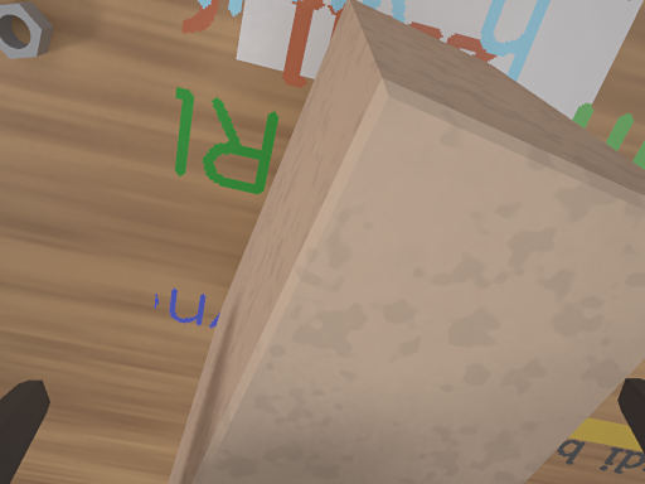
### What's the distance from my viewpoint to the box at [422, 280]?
1.6 inches.

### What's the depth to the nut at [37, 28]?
3.9 inches.

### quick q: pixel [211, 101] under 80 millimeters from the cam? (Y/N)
N.

